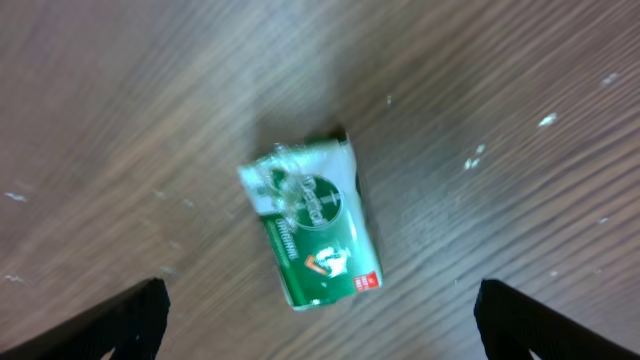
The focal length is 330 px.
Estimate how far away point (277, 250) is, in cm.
16.8
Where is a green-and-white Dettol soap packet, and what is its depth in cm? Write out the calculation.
Position in the image: (298, 181)
Edge pixels: (269, 237), (362, 206)
Apparent span = √((362 − 269)² + (237 − 206)²) = 98 px
Real span ≈ 4.9 cm
Depth = focal length × real span / apparent span = 330 × 4.9 / 98 = 16.5 cm
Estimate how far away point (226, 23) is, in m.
0.159
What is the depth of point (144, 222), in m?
0.199
